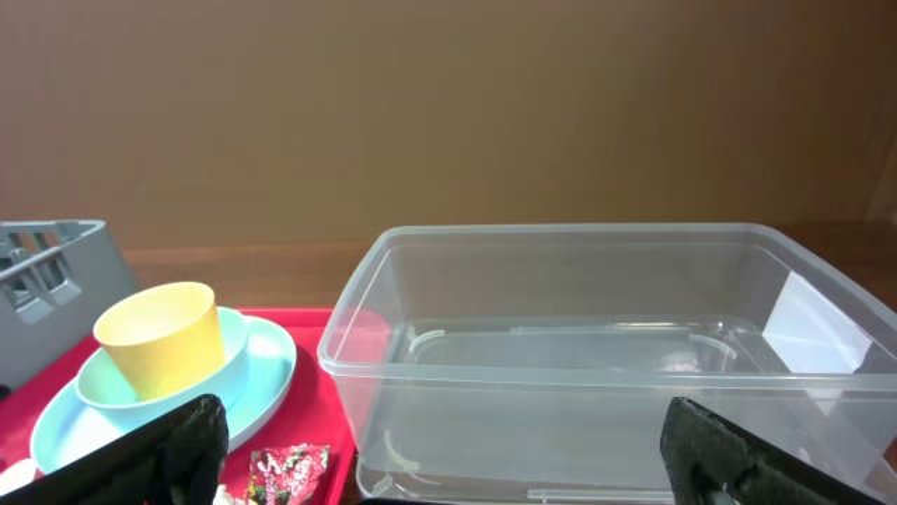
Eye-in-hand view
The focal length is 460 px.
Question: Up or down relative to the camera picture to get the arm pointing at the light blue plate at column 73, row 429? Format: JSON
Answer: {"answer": "down"}

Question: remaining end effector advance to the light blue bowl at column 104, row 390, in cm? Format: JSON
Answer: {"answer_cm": 17}

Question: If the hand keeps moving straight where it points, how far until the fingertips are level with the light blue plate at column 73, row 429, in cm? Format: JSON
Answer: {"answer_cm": 17}

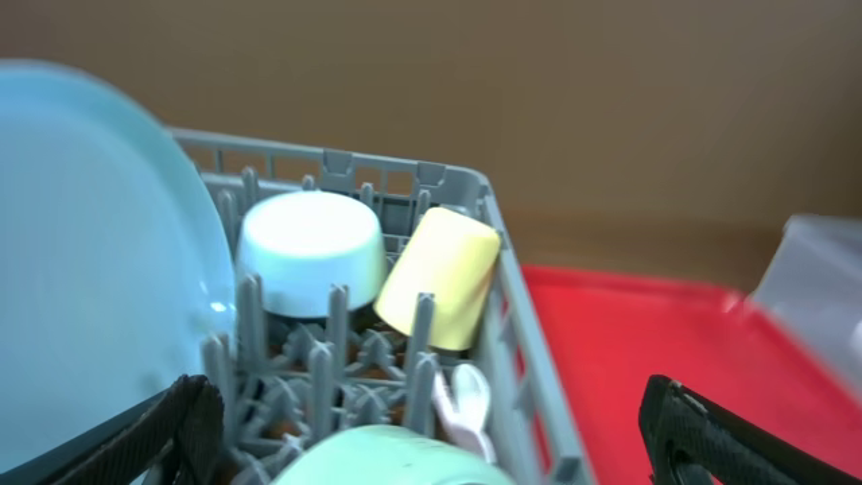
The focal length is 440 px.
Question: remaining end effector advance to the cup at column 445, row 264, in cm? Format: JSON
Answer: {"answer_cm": 18}

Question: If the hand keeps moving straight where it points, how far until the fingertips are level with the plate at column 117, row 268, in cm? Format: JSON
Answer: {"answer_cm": 12}

